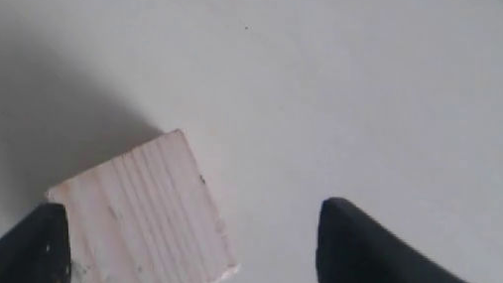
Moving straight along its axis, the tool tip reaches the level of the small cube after 3.0 centimeters.
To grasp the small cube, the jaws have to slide left.
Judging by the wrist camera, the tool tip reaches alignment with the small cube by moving down.
